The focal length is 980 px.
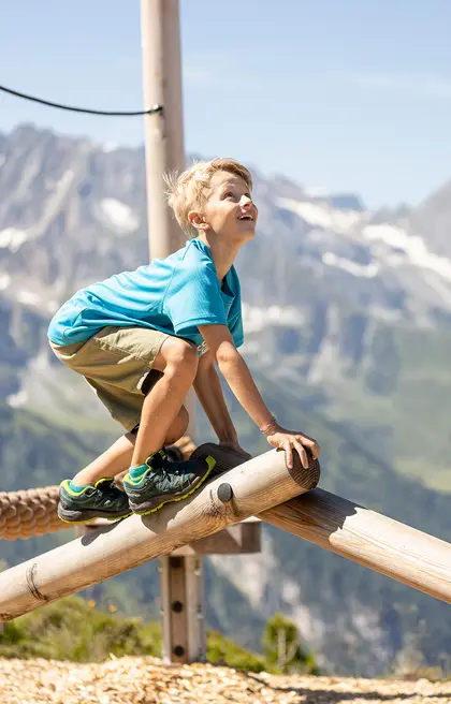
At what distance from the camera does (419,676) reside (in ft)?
21.8

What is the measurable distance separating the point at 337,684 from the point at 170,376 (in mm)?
2786

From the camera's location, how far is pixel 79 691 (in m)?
4.65

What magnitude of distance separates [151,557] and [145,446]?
1.36ft

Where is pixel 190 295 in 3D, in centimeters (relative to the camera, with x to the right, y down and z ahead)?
(-11, -18, 323)

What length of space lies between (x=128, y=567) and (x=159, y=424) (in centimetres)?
53

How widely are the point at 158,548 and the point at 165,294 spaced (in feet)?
2.87

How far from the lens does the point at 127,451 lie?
11.7 feet

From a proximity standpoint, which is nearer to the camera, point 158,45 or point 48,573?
point 48,573

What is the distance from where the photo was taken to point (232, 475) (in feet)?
10.5

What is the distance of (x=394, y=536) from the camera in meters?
3.05

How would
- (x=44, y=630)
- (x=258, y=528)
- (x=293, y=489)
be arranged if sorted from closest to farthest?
(x=293, y=489), (x=258, y=528), (x=44, y=630)

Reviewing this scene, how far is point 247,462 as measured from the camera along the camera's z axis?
315 centimetres

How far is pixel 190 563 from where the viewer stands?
5.28 m

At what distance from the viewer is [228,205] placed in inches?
134

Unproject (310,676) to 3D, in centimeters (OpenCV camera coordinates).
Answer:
(48, 183, 555)

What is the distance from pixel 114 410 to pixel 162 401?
1.40ft

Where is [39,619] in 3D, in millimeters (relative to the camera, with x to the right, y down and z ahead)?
(-1484, 2134, 7836)

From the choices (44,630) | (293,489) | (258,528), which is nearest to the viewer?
(293,489)

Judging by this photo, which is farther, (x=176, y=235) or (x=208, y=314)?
(x=176, y=235)

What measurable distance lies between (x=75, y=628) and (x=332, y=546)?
16.0ft

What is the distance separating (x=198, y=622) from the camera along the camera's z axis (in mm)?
5348

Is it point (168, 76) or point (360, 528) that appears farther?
point (168, 76)
